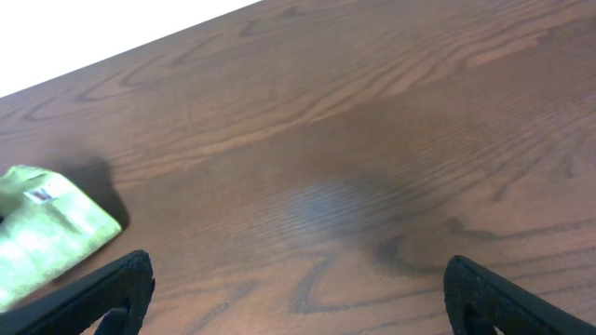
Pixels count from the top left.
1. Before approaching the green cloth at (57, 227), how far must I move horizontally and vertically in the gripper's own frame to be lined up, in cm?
Left 27.5 cm, then down 13.5 cm
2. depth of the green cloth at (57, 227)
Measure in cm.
34.3 cm
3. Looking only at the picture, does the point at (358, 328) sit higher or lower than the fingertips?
Lower
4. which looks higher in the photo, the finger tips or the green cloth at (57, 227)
The green cloth at (57, 227)
